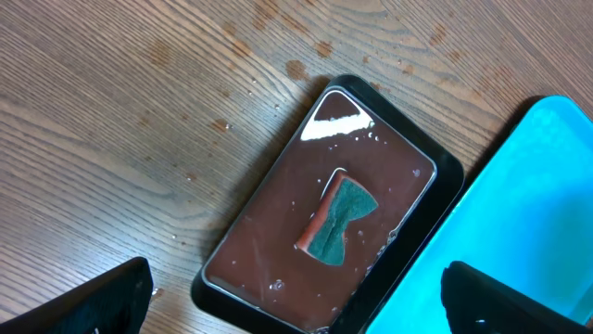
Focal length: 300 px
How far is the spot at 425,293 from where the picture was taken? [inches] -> Its depth is about 15 inches.
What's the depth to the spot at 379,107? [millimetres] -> Approximately 322 millimetres.
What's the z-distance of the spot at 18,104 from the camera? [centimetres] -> Somewhere near 27 centimetres.
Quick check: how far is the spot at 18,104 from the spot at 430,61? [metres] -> Looks like 0.41 metres.
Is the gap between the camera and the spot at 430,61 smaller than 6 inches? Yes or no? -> No
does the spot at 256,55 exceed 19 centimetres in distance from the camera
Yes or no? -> Yes
